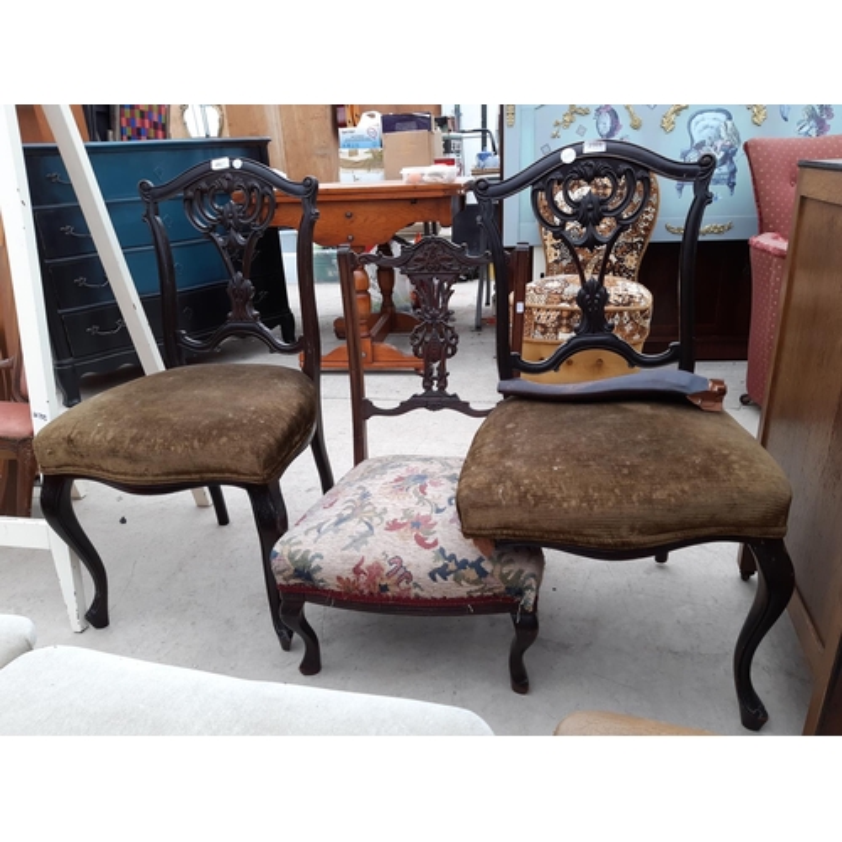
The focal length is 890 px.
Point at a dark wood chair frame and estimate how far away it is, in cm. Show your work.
Location: (605, 339)
Opposite edges: (554, 152), (767, 718)
Size in pixels = sqrt((767 - 554)^2 + (718 - 152)^2) = 605 px
Actual size: about 101.4 cm
Distance = focal length * actual size / size in pixels = 890 * 101.4 / 605 = 149.2 cm
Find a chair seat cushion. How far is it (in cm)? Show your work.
Location: (618, 475)
Opposite edges: (463, 472), (787, 482)
Size in pixels = sqrt((787 - 463)^2 + (482 - 472)^2) = 324 px
Actual size: about 45.2 cm
Distance = focal length * actual size / size in pixels = 890 * 45.2 / 324 = 124.2 cm
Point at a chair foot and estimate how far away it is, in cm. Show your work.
Location: (762, 623)
Opposite edges: (743, 724), (777, 539)
Size in pixels = sqrt((777 - 743)^2 + (724 - 539)^2) = 188 px
Actual size: about 27.1 cm
Distance = focal length * actual size / size in pixels = 890 * 27.1 / 188 = 128.3 cm
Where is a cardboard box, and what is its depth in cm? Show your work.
Location: (410, 150)
Opposite edges: (384, 159), (440, 140)
Size in pixels = sqrt((440 - 384)^2 + (159 - 140)^2) = 59 px
Actual size: about 20.8 cm
Distance = focal length * actual size / size in pixels = 890 * 20.8 / 59 = 313.8 cm
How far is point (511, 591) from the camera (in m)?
1.344
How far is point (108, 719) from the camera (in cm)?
84.9
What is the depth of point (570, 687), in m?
1.442
